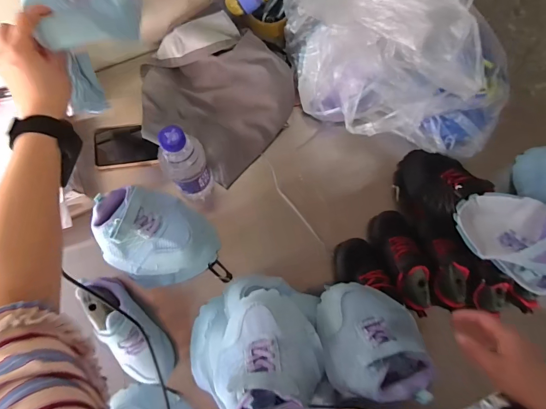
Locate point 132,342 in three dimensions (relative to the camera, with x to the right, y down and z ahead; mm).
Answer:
(-208, 203, 529)

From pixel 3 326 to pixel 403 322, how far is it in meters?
0.440

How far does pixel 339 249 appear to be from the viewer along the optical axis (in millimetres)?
601

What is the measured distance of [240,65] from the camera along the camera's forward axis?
59.7cm

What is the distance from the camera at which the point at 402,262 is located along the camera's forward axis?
1.878 feet

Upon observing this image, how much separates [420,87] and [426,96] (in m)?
0.023

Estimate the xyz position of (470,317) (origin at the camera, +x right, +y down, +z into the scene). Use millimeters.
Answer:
(248, 143, 476)

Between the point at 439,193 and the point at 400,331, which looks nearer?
the point at 400,331

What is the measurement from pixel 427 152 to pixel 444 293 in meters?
0.240

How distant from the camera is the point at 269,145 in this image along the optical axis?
0.653 meters

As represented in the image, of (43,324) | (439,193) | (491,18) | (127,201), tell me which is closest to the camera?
(43,324)

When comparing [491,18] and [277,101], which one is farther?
[491,18]

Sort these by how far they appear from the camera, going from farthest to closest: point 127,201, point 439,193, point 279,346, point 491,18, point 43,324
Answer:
1. point 491,18
2. point 439,193
3. point 127,201
4. point 279,346
5. point 43,324

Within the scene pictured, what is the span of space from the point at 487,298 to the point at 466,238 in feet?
0.345

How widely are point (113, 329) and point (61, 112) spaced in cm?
30.7

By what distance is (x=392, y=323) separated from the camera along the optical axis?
47.7cm

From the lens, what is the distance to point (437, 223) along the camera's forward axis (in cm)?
59.1

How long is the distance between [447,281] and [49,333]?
0.530 meters

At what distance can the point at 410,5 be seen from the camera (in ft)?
1.322

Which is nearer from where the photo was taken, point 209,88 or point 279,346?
point 279,346

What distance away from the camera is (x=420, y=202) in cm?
61.2

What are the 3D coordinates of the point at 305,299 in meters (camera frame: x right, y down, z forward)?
(0.045, 0.134, 0.518)

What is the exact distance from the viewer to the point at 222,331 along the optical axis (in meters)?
0.521
